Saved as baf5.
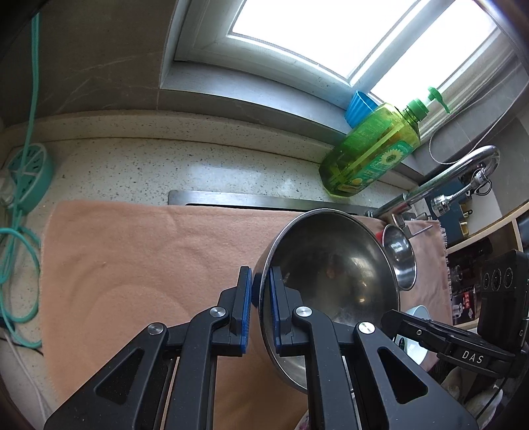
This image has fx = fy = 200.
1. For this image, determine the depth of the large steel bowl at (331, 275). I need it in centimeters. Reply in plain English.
The depth is 16.8 centimeters.
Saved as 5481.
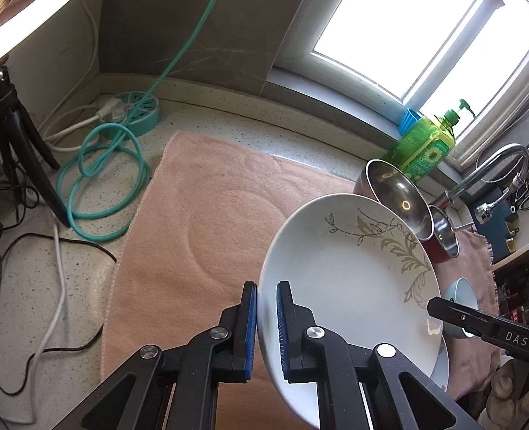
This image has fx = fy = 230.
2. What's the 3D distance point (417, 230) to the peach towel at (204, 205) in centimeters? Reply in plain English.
It comes to 28.3 centimeters.
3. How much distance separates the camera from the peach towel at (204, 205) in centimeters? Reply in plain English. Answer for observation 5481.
Approximately 23.3 centimeters.
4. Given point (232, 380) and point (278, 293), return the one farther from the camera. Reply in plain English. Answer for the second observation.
point (278, 293)
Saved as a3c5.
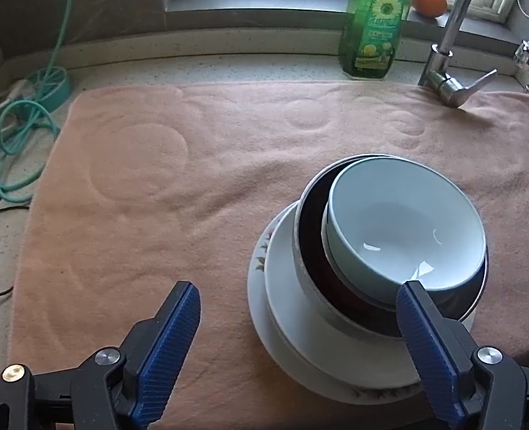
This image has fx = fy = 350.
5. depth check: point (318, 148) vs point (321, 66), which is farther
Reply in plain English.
Point (321, 66), it's more distant.
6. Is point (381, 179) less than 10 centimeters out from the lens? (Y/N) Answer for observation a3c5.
N
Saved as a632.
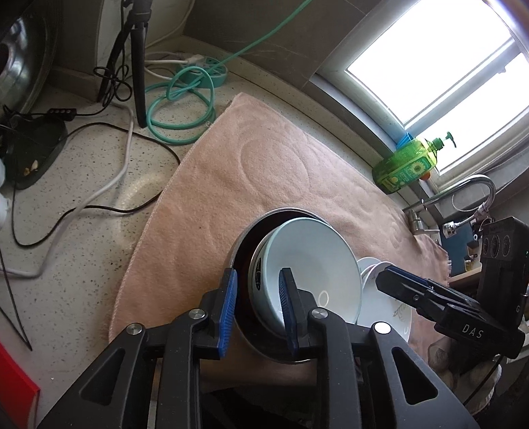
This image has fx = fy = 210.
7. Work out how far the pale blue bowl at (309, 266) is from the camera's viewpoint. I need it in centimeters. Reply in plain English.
Estimated at 17.3 centimeters.
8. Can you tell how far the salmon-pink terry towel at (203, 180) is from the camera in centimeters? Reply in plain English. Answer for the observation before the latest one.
33.8 centimeters or so.
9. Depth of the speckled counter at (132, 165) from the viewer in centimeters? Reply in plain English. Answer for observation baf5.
It's about 22.2 centimeters away.
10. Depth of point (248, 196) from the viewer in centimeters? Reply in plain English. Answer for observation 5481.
25.8 centimeters or so.
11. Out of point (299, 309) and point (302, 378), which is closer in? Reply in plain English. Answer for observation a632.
That's point (299, 309).
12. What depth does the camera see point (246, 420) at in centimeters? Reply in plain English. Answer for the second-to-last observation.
About 22.5 centimeters from the camera.
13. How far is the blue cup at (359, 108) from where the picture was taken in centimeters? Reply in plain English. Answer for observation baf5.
The depth is 31.2 centimeters.
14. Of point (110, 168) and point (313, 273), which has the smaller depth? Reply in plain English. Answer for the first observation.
Point (313, 273) is nearer.
